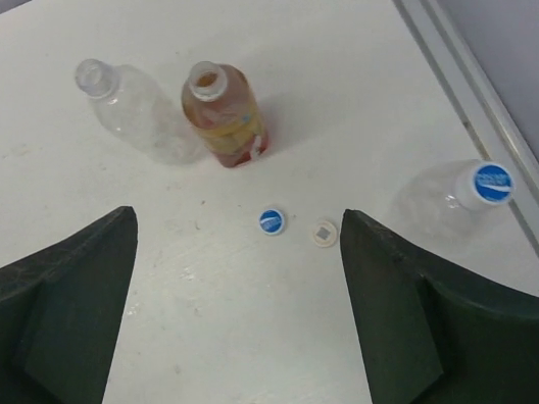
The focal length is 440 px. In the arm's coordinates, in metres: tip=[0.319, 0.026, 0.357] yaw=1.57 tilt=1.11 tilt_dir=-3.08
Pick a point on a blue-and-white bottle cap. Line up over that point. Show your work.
Blue-and-white bottle cap: pixel (272, 220)
Going straight down, the gripper lands at: (280, 247)
Gap right in the picture ≈ -0.008 m
Gap up in the picture ≈ 0.028 m
Picture right, in the arm's axes = (cos(yaw), sin(yaw)) = (cos(1.57), sin(1.57)) = (0.001, 1.000)
Picture up, in the arm's axes = (-sin(yaw), cos(yaw)) = (-1.000, 0.001)
Move = gap right × picture right + gap up × picture up = -0.008 × (0.001, 1.000) + 0.028 × (-1.000, 0.001) = (-0.028, -0.008) m
New position = tip + move = (0.319, 0.026) + (-0.028, -0.008) = (0.291, 0.018) m
Distance to move = √((-0.028)² + (-0.008)²) = 0.029 m
Lined up to begin with (within 0.02 m)? 0.029 ≥ 0.02, so no
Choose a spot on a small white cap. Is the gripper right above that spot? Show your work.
Small white cap: pixel (326, 235)
Going straight down, the gripper lands at: (280, 247)
Gap right in the picture ≈ 0.051 m
Gap up in the picture ≈ 0.013 m
Picture right, in the arm's axes = (cos(yaw), sin(yaw)) = (cos(1.57), sin(1.57)) = (0.001, 1.000)
Picture up, in the arm's axes = (-sin(yaw), cos(yaw)) = (-1.000, 0.001)
Move = gap right × picture right + gap up × picture up = 0.051 × (0.001, 1.000) + 0.013 × (-1.000, 0.001) = (-0.013, 0.051) m
New position = tip + move = (0.319, 0.026) + (-0.013, 0.051) = (0.306, 0.077) m
Distance to move = √((-0.013)² + 0.051²) = 0.053 m
Lined up (within 0.02 m)? 0.053 ≥ 0.02, so no
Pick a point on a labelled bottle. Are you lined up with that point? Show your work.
Labelled bottle: pixel (221, 107)
Going straight down, the gripper lands at: (280, 247)
Gap right in the picture ≈ -0.043 m
Gap up in the picture ≈ 0.112 m
Picture right, in the arm's axes = (cos(yaw), sin(yaw)) = (cos(1.57), sin(1.57)) = (0.001, 1.000)
Picture up, in the arm's axes = (-sin(yaw), cos(yaw)) = (-1.000, 0.001)
Move = gap right × picture right + gap up × picture up = -0.043 × (0.001, 1.000) + 0.112 × (-1.000, 0.001) = (-0.112, -0.043) m
New position = tip + move = (0.319, 0.026) + (-0.112, -0.043) = (0.207, -0.017) m
Distance to move = √((-0.112)² + (-0.043)²) = 0.120 m
Lined up (within 0.02 m)? 0.120 ≥ 0.02, so no
